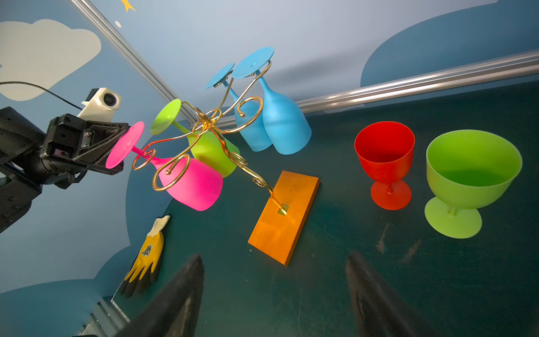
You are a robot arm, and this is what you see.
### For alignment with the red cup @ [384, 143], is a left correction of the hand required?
nope

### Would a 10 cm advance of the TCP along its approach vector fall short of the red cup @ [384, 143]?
yep

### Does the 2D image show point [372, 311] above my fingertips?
nope

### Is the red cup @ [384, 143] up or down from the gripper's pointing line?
down

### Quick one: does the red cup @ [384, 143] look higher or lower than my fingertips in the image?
higher

